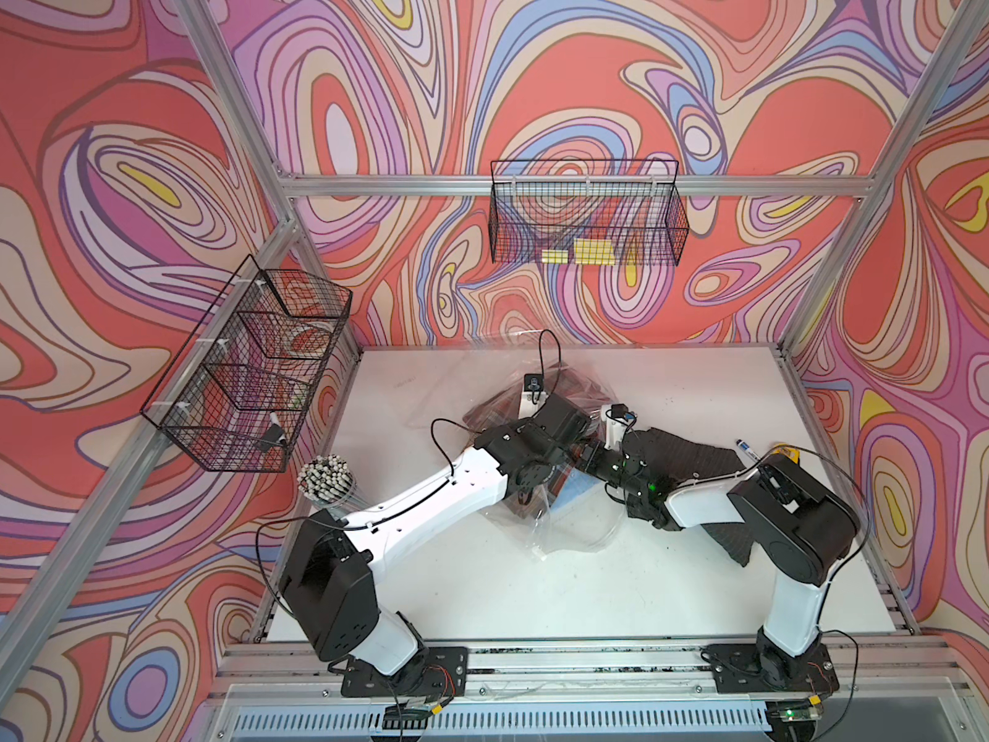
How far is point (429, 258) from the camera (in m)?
1.070
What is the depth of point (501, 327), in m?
1.223
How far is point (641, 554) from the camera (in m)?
0.883
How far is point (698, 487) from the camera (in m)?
0.666
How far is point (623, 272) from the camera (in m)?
1.108
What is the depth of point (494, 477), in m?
0.530
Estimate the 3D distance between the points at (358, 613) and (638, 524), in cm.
59.7
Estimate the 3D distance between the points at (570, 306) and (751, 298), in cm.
47.0
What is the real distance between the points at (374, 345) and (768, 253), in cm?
104.1
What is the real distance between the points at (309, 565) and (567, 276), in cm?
85.4
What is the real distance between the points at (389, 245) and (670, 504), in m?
0.828
